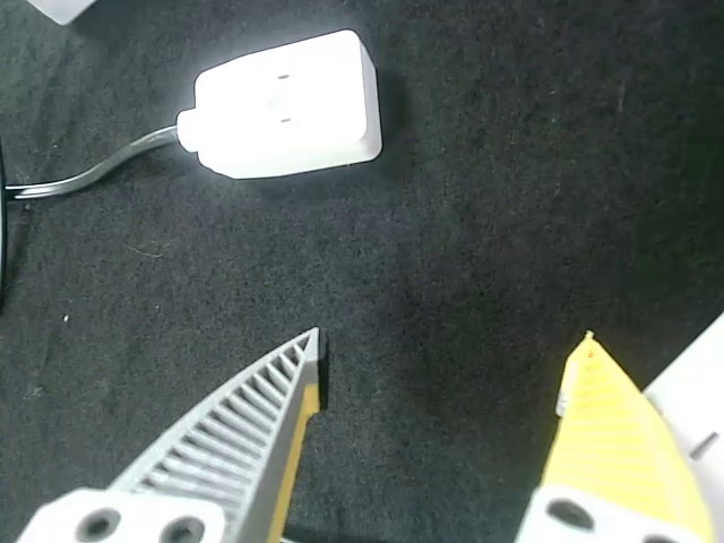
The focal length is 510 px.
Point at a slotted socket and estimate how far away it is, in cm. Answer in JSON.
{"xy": [284, 106], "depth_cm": 11.6}
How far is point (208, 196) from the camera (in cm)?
14.3
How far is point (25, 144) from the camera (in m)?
0.167
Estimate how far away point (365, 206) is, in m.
0.128
